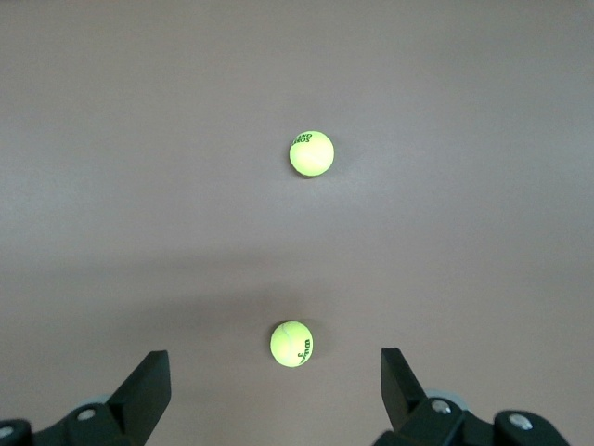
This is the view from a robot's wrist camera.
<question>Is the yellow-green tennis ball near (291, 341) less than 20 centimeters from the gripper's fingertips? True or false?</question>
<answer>False.</answer>
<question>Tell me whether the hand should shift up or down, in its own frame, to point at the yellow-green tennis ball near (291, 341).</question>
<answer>Down.</answer>
